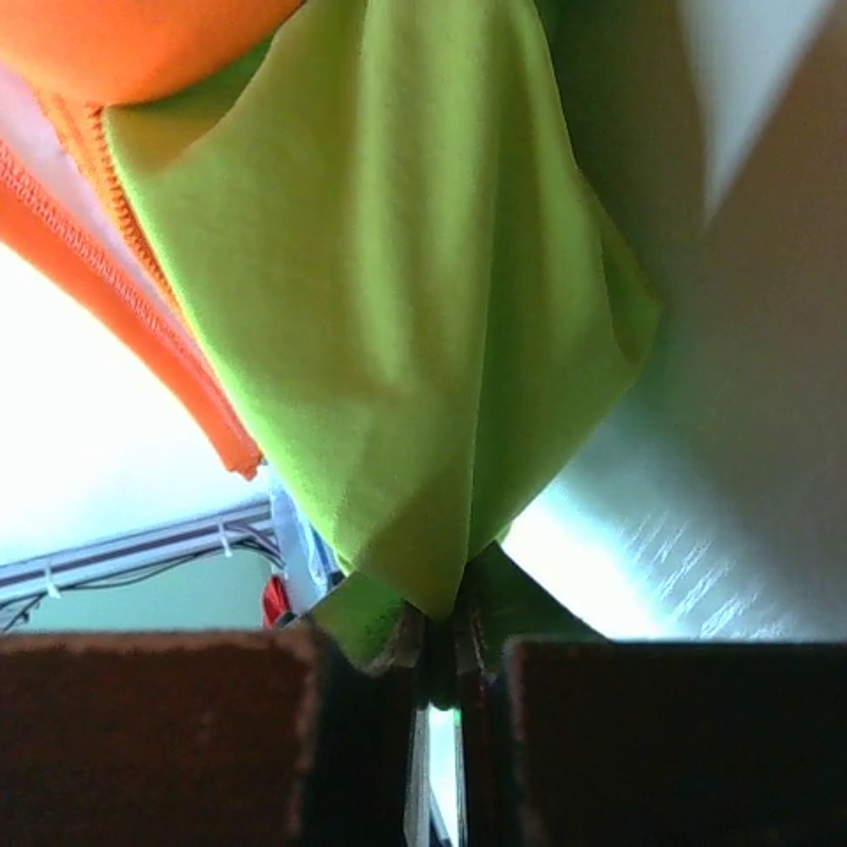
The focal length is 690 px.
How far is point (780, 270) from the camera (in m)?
0.090
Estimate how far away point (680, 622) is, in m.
0.126
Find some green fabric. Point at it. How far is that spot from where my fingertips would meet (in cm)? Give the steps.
Where the fingertips would meet: pixel (443, 506), depth ≈ 14.9 cm
Green fabric: pixel (389, 336), depth ≈ 9.8 cm
Ahead = object depth − fingertip depth = 9.8 − 14.9 = -5.1 cm
Right of the fingertips ≈ -0.7 cm
Down from the fingertips ≈ -3.0 cm
Distance = √(ahead² + right² + down²) = √((-5.1)² + (-0.7)² + (-3.0)²) = 6.0 cm
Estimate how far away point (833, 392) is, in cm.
8.7
